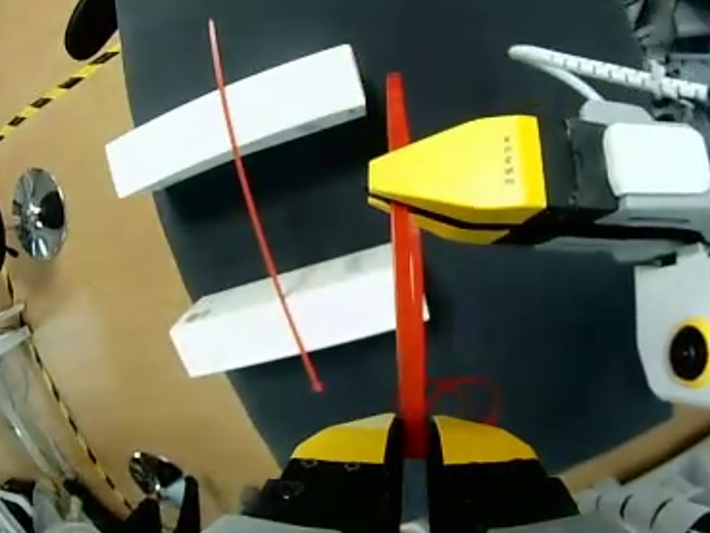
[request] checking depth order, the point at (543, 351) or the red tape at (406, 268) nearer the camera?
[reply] The red tape at (406, 268)
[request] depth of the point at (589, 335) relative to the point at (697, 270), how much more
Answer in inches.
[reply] 16.0 inches
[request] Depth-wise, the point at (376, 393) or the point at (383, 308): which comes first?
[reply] The point at (383, 308)
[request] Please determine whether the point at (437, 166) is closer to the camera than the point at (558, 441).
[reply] Yep
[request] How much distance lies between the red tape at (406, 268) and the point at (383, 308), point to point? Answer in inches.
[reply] 10.9 inches
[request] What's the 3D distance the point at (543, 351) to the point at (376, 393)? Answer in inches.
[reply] 9.7 inches
